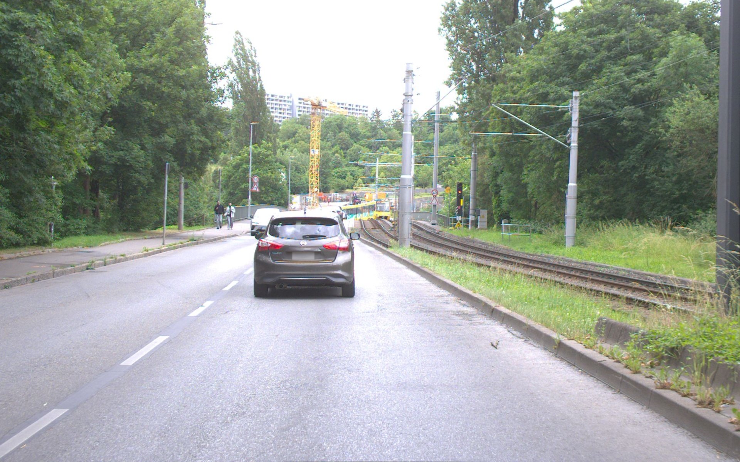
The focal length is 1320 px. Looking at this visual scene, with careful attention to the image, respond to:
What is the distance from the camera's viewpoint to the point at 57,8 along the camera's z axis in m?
25.9

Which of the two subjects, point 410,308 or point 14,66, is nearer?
point 410,308

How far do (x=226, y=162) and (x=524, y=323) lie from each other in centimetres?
4547

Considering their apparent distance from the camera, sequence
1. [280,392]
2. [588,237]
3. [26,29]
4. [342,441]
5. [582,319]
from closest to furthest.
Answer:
[342,441]
[280,392]
[582,319]
[26,29]
[588,237]

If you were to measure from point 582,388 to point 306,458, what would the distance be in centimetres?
424

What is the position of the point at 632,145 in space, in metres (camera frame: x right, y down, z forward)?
(12.79, -3.89, 63.73)

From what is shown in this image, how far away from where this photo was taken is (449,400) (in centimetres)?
1114

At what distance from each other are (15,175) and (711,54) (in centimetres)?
3383

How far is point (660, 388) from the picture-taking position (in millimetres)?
10650

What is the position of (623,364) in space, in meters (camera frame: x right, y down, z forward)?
(2.37, 1.28, 12.28)

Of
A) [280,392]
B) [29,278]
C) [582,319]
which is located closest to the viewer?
[280,392]

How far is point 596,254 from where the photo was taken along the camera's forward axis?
55.0 metres

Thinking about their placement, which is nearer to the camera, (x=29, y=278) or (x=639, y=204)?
(x=29, y=278)

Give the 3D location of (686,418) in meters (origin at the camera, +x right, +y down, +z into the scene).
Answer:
(2.32, 1.39, 9.59)

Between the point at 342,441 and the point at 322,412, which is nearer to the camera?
the point at 342,441

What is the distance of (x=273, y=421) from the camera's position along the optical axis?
9.84 m

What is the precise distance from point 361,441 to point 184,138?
5660 cm

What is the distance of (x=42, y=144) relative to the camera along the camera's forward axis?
35673 millimetres

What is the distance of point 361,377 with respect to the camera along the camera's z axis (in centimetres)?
1265

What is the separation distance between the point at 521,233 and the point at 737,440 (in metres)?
68.9

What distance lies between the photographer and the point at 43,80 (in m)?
28.1

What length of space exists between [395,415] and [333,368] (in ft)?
10.2

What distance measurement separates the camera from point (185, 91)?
56.8 meters
